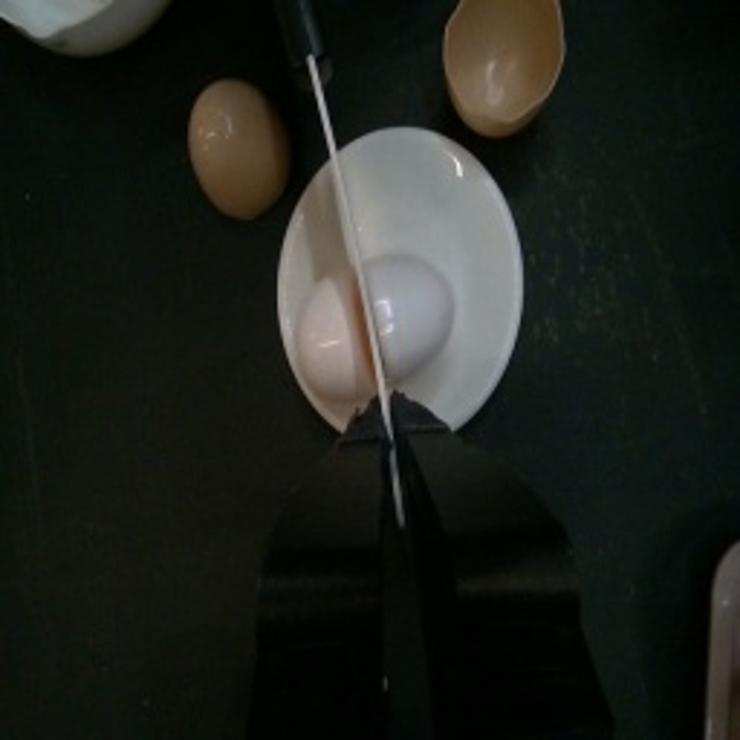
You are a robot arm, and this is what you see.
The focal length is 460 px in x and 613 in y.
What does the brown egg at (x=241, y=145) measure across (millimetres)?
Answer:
About 40 millimetres, judging by the image.
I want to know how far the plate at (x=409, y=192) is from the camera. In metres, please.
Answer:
0.190 metres, roughly.
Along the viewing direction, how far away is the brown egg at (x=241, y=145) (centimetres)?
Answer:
18.7 centimetres from the camera.
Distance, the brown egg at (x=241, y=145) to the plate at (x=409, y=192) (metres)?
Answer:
0.071 metres or so.
